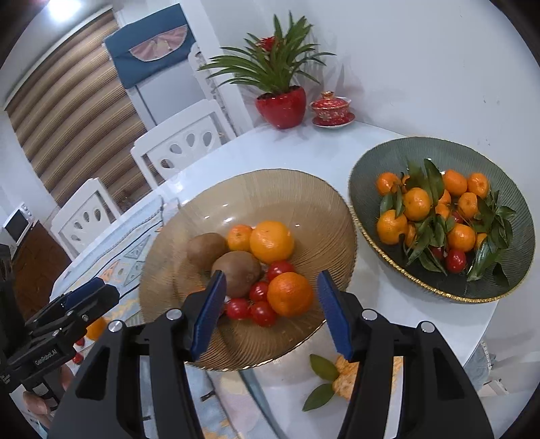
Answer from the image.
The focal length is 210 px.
Does the large orange at 289,296 stretch wider than 2 cm?
Yes
Depth reading at the smaller orange at 388,182? Use a full sentence.
Relative to the camera, the smaller orange at 388,182 sits at a depth of 24.2 cm.
Along the viewing direction, how far away is the green bowl at 390,156? Use a full sentence.
As far as I can tell, the green bowl at 390,156 is 26.0 cm from the camera.
What's the distance between the green bowl at 390,156 and the smaller orange at 388,182? Use a full sentence.
From the green bowl at 390,156 to the smaller orange at 388,182 it is 5.2 cm.
